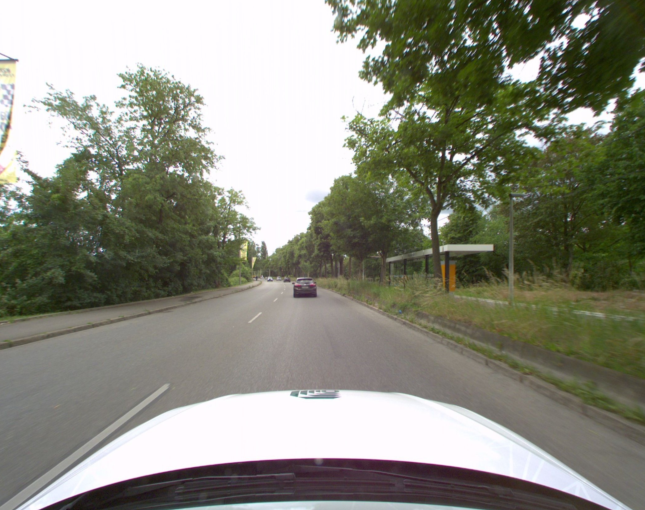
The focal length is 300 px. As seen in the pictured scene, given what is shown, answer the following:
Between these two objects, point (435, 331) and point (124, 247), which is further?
point (124, 247)

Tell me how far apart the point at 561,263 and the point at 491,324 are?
2395 cm

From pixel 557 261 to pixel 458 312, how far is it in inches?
934

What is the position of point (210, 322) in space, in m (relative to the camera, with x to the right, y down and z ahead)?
(-3.87, 2.30, 9.97)

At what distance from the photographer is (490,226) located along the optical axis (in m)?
34.5

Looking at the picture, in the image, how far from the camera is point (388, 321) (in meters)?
9.93

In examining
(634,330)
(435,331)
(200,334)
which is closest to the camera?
(634,330)

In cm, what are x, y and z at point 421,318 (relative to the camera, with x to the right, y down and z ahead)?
(296, 190, 907)

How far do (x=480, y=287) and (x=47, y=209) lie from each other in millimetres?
33826

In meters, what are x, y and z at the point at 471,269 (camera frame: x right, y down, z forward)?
(17.32, 1.77, 35.81)

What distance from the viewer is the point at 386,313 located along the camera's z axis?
1157 centimetres

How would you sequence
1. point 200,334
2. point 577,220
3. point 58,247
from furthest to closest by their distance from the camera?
point 577,220 > point 58,247 > point 200,334

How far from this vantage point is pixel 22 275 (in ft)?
41.0

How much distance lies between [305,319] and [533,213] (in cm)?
2315

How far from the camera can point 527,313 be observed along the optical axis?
17.9 ft

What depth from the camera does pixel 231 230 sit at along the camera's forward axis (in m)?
35.7

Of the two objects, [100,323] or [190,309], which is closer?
[100,323]

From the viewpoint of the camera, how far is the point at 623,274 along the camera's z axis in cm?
2399

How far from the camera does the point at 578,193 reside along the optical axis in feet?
70.7

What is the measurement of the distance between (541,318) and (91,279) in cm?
1505

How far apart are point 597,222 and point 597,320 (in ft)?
80.6

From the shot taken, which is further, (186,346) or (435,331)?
(435,331)

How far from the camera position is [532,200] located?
2494cm
